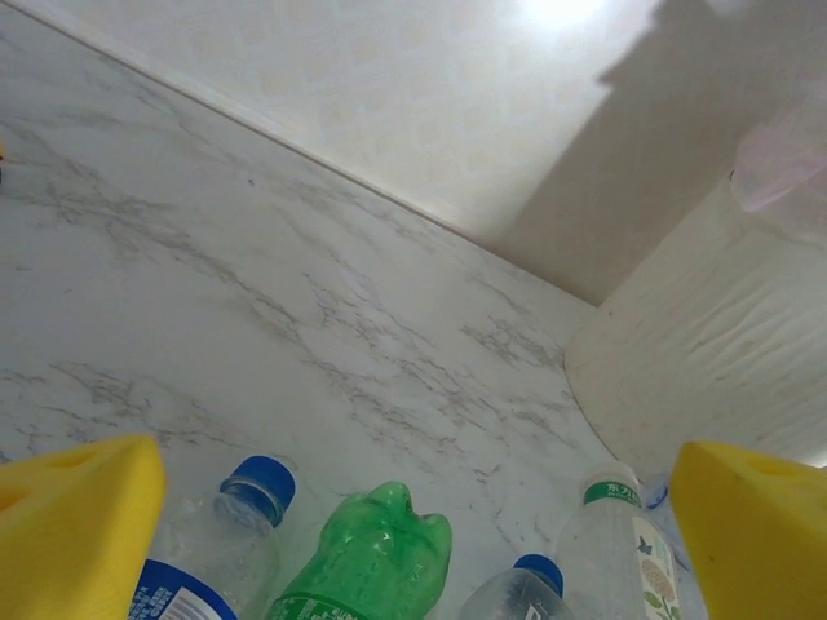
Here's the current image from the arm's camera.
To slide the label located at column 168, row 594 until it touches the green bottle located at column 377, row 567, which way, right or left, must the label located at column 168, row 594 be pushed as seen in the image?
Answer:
right
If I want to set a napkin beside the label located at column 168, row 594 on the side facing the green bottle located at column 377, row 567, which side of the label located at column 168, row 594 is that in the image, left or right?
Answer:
right
